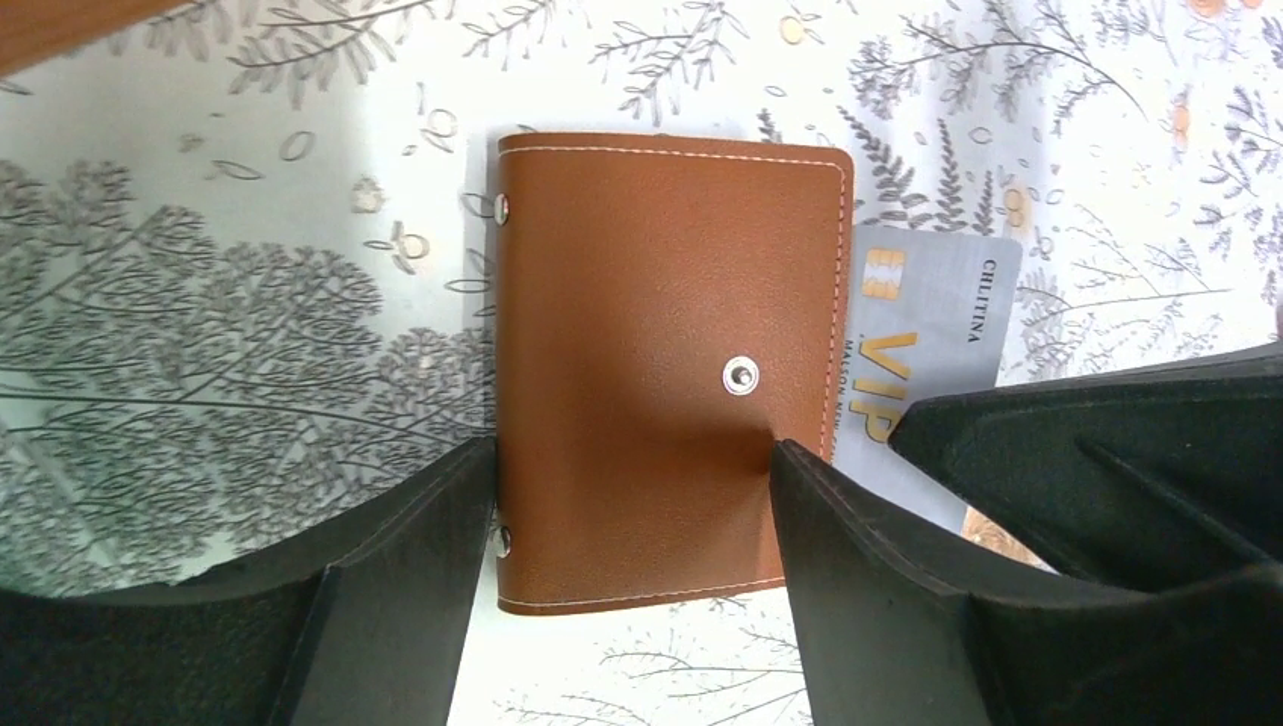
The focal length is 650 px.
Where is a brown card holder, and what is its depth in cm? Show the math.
Pixel: (675, 238)
Endpoints: (675, 138), (675, 601)
Size in pixels = 601 − 138 = 463 px
Actual size ≈ 10.2 cm
Depth = focal length × actual size ÷ size in pixels = 650 × 10.2 ÷ 463 = 14.3 cm
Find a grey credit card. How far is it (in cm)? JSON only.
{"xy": [932, 279], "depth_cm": 14.3}
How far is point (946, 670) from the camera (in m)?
0.066
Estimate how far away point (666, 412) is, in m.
0.142
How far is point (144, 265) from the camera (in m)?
0.122
